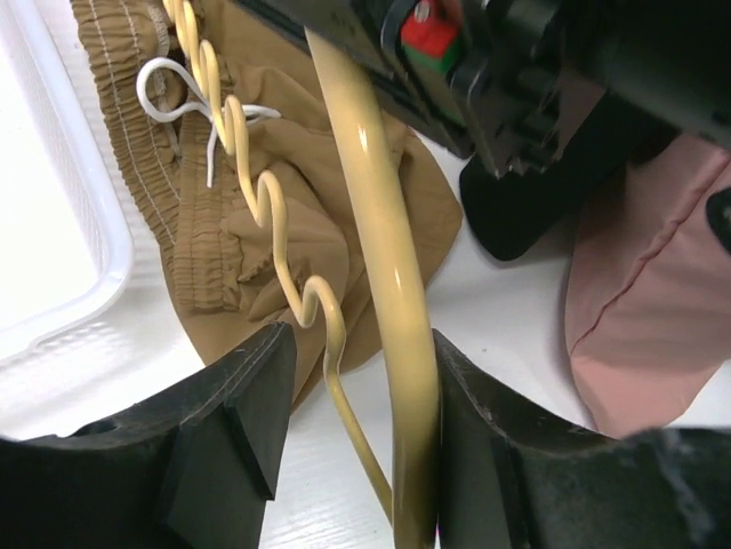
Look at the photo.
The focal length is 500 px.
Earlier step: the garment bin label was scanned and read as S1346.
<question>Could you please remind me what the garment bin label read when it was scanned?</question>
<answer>The garment bin label read S1346.</answer>
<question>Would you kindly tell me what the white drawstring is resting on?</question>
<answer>The white drawstring is resting on the brown fabric garment.</answer>
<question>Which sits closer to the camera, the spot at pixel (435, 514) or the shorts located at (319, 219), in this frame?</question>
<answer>spot at pixel (435, 514)</answer>
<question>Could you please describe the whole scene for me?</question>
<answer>A wrist or gripper camera looks down at a white surface, with dark gripper fingers along the bottom and a thick cream-yellow tube and a coiled cable of similar colour running through the view. A crumpled brown garment lies in the middle, with part of a white plastic container on the left. Pink fabric is on the right, and dark equipment fills the upper right.</answer>
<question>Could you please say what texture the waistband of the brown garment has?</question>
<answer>Gathered and ribbed, with visible stitching</answer>
